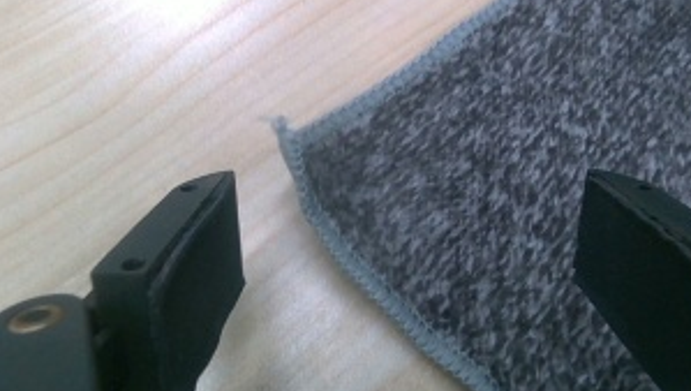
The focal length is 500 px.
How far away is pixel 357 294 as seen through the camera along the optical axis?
0.385ft

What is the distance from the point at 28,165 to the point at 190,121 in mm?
42

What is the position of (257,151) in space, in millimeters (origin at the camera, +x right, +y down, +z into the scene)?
(-23, -12, 133)

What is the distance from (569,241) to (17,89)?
148 mm

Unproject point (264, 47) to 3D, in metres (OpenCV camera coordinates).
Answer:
(-0.024, -0.044, 0.149)

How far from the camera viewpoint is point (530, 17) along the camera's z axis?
0.474 ft

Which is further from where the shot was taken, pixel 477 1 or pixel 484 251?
pixel 477 1

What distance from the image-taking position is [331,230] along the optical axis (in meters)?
0.122

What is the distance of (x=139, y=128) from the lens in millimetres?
136

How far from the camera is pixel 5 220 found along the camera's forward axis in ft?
0.406

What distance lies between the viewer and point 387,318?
0.378 feet

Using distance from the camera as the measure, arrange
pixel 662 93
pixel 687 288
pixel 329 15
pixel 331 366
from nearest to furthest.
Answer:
pixel 687 288, pixel 331 366, pixel 662 93, pixel 329 15

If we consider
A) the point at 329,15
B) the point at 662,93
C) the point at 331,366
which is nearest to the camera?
the point at 331,366

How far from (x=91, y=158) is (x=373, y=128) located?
0.242ft

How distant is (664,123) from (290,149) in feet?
0.324

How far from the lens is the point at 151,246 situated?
71 mm

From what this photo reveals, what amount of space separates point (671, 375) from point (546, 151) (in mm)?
63

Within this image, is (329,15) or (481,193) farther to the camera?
(329,15)

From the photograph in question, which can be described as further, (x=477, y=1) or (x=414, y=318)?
(x=477, y=1)

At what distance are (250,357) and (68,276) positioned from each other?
0.047 m

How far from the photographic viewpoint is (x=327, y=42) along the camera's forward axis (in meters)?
0.150

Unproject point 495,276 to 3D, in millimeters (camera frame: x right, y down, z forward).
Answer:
(34, 18, 115)

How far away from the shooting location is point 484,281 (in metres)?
0.115
